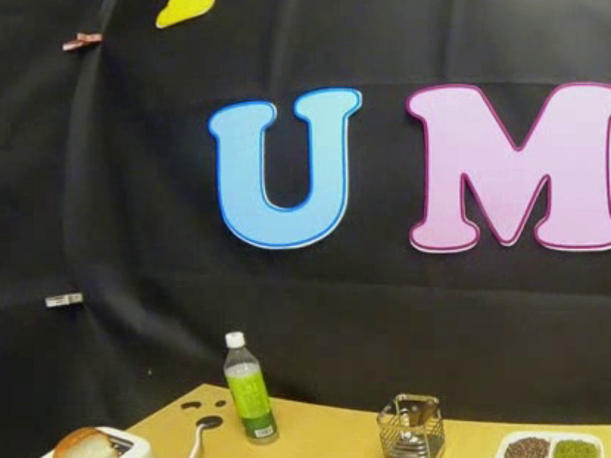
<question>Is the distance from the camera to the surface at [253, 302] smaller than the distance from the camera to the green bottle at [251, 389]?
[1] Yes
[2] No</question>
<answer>2</answer>
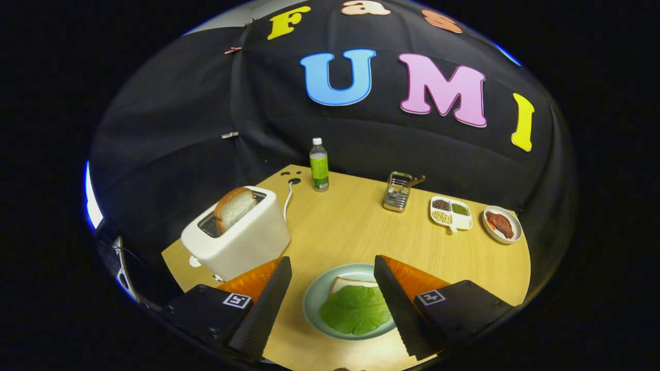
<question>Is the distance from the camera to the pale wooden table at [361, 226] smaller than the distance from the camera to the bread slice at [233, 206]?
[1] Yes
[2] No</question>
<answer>2</answer>
